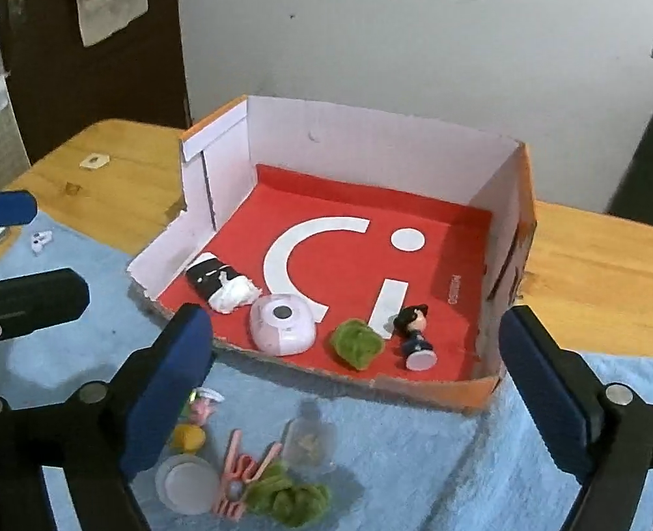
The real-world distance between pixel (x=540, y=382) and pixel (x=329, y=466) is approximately 7 in.
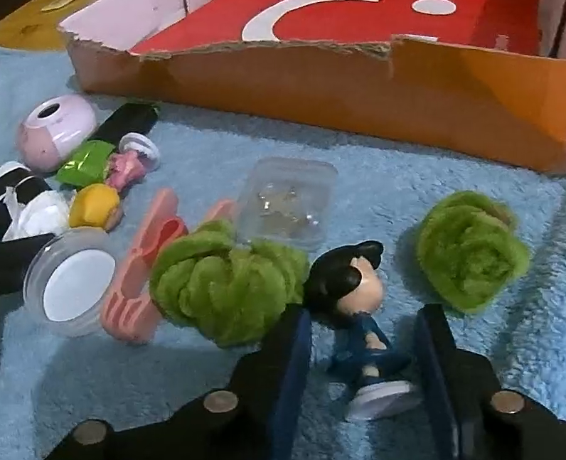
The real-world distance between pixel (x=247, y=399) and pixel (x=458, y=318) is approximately 3 in.
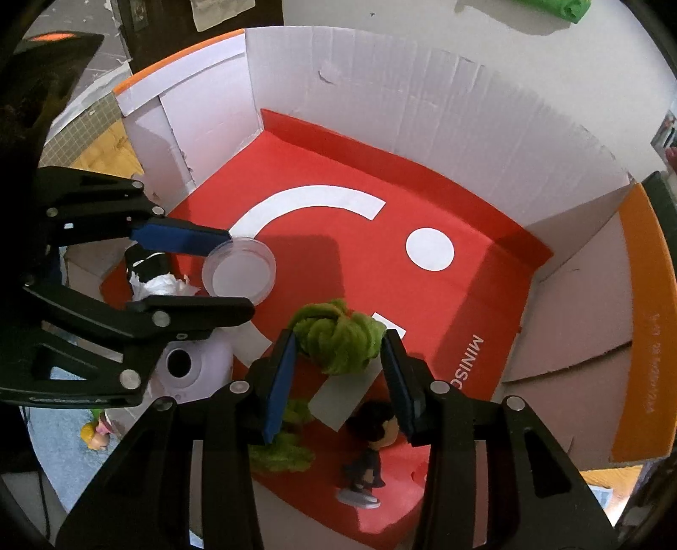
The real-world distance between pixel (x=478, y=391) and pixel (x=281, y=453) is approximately 4 in.
